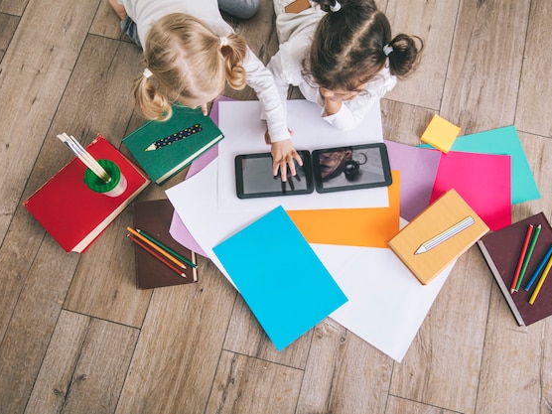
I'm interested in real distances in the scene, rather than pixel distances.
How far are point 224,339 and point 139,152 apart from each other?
46 centimetres

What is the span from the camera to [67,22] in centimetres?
110

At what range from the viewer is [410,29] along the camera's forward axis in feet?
3.54

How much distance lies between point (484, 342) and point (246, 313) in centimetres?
53

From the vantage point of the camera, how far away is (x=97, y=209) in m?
0.94

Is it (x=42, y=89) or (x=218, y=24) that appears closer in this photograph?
(x=218, y=24)

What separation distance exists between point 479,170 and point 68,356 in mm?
1002

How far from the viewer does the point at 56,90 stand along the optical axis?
1060 millimetres

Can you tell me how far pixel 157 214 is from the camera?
37.5 inches

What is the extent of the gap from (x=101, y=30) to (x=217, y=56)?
51 cm

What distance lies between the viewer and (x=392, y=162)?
97cm

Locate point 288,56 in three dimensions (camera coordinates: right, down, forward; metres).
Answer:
(0.03, -0.33, 0.92)

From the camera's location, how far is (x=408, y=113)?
40.1 inches

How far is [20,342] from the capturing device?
0.95m

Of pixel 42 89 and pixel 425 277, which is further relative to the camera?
pixel 42 89

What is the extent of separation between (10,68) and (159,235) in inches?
23.2

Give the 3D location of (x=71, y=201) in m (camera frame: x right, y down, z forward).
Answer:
(-0.44, -0.01, 0.94)

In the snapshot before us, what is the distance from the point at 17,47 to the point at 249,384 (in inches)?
39.3

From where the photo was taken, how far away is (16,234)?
3.24 feet

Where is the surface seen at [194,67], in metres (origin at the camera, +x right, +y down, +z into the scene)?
(-0.14, -0.24, 0.73)
